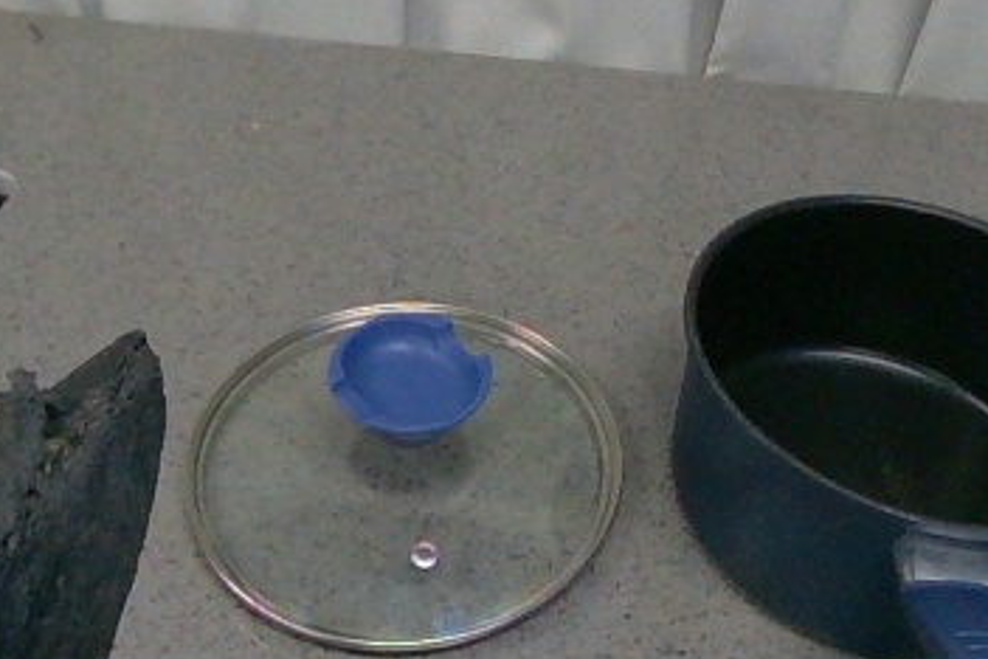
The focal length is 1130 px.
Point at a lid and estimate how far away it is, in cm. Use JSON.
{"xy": [361, 539], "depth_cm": 41.4}
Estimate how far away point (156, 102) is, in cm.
66.6
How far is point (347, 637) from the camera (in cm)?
37.5
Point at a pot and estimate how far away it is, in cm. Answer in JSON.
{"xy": [888, 454], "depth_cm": 45.9}
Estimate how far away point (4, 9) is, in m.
0.753
